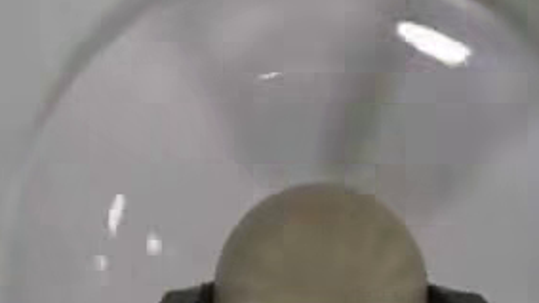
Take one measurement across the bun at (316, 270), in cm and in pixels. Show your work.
True span ≈ 7.6 cm
Edges: (216, 270), (425, 270)
Span in the image = 425 − 216 = 209 px
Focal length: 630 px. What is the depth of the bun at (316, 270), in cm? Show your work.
Distance from the camera = focal length × true span / span in the image = 630 × 7.6 / 209 = 22.9 cm
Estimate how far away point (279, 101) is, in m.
0.319
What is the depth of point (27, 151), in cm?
31.9
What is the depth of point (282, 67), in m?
0.314
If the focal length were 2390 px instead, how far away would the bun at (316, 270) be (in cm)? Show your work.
Distance from the camera = focal length × true span / span in the image = 2390 × 7.6 / 209 = 86.9 cm
